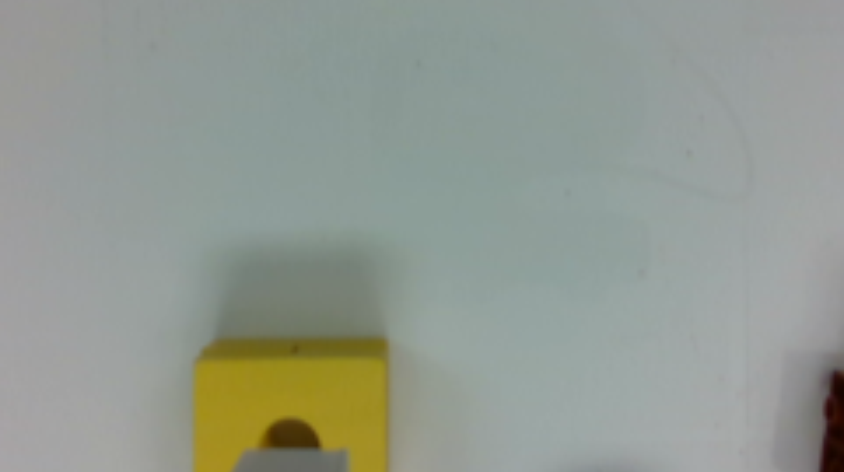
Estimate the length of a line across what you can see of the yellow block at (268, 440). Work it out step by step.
Actual size ≈ 5.0 cm
Edges: (194, 440), (386, 440)
Size in pixels = 386 − 194 = 192 px
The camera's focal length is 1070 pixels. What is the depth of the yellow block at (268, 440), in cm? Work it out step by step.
Distance from the camera = focal length × actual size ÷ size in pixels = 1070 × 5.0 ÷ 192 = 27.9 cm
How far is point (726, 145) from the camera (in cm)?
30.4
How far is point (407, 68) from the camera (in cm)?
30.3
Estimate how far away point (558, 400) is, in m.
0.308
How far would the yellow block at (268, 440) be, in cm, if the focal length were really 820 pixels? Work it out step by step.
Distance from the camera = focal length × actual size ÷ size in pixels = 820 × 5.0 ÷ 192 = 21.4 cm
